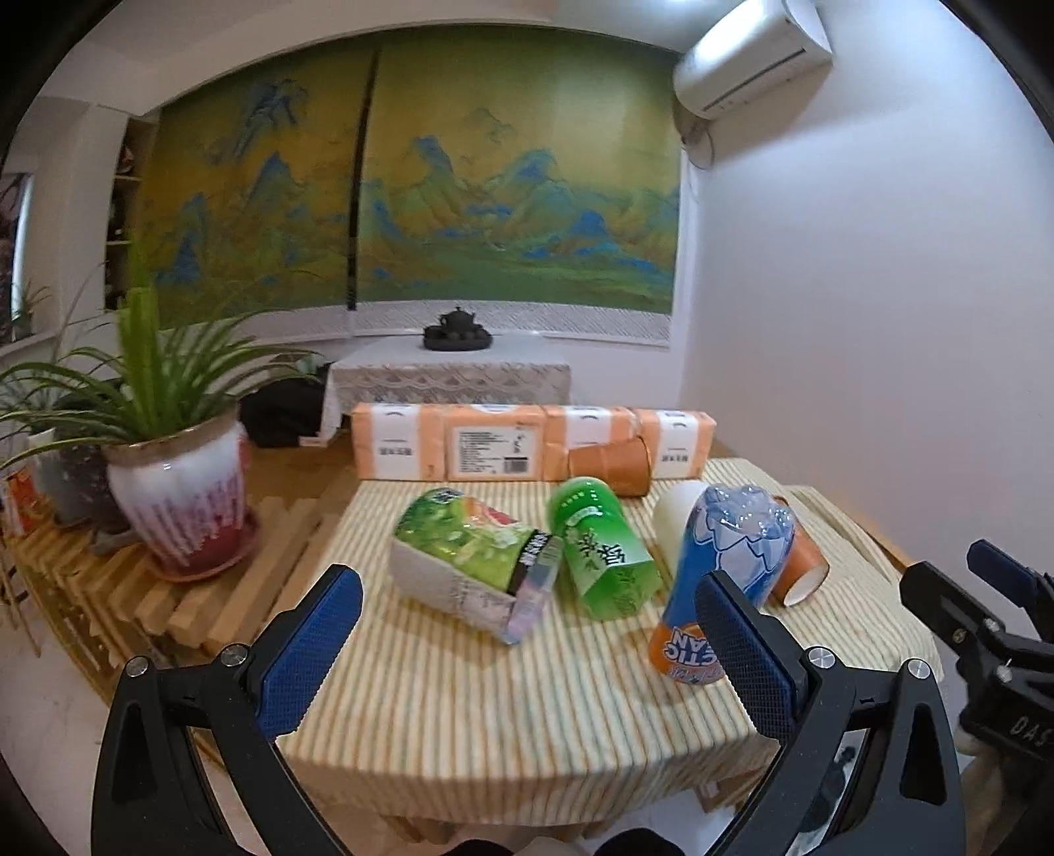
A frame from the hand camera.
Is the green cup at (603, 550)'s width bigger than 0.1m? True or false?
false
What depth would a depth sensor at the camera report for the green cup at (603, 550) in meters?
about 0.278m
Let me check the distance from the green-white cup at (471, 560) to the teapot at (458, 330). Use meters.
about 1.209m
